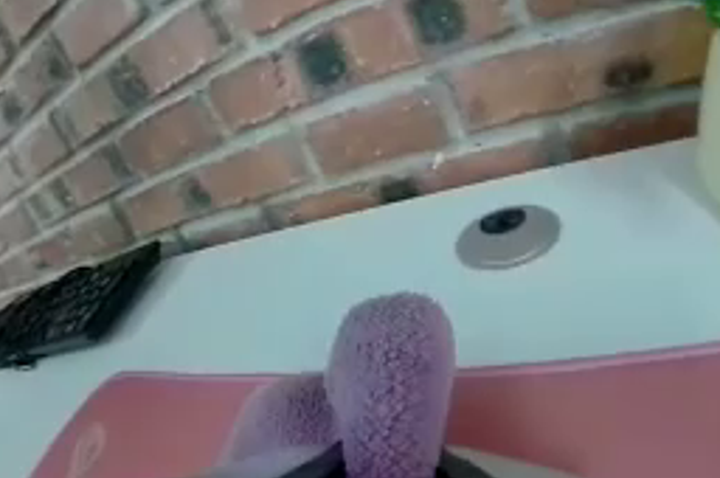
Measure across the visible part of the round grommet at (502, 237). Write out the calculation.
Real size ≈ 5.5 cm
Endpoints: (459, 237), (558, 237)
Size in the image = 558 − 459 = 99 px
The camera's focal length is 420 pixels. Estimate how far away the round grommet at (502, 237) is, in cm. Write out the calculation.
Distance from the camera = focal length × real size / size in the image = 420 × 5.5 / 99 = 23.3 cm
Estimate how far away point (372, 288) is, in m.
0.237
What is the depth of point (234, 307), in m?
0.280
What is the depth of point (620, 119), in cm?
26.2
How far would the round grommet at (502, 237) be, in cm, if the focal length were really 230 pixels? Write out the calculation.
Distance from the camera = focal length × real size / size in the image = 230 × 5.5 / 99 = 12.8 cm
